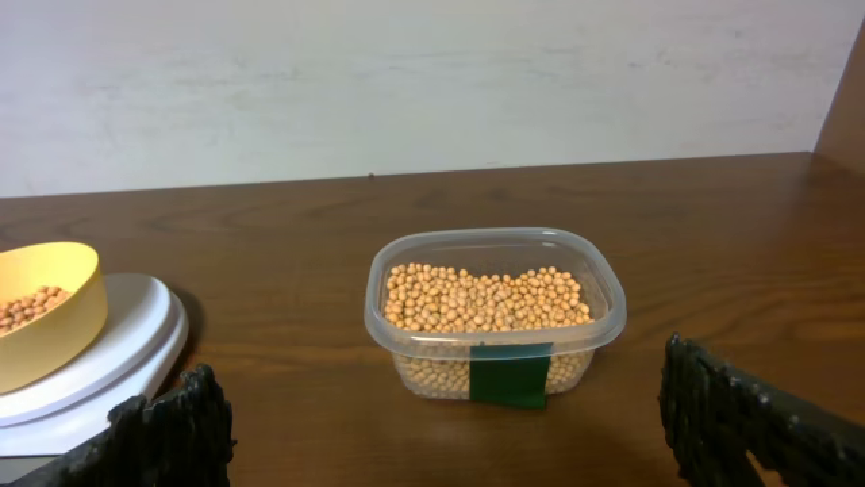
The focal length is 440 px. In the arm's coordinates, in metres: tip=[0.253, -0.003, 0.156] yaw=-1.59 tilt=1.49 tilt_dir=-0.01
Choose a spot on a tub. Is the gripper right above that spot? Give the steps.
Tub: at (493, 314)
Where the gripper would land: below the image
Gap right in the image ~ 0.038 m
Gap up in the image ~ 0.162 m
Image right, in the arm's axes = (cos(yaw), sin(yaw)) = (cos(-1.59), sin(-1.59)) = (-0.019, -1.000)
Image up, in the arm's axes = (-sin(yaw), cos(yaw)) = (1.000, -0.019)
Move = gap right * image right + gap up * image up = 0.038 * (-0.019, -1.000) + 0.162 * (1.000, -0.019) = (0.161, -0.041) m
New position = tip + move = (0.253, -0.003) + (0.161, -0.041) = (0.414, -0.044) m
Distance to move = sqrt(0.161**2 + (-0.041)**2) = 0.166 m
Lined up (within 0.02 m)? 0.166 >= 0.02, so no
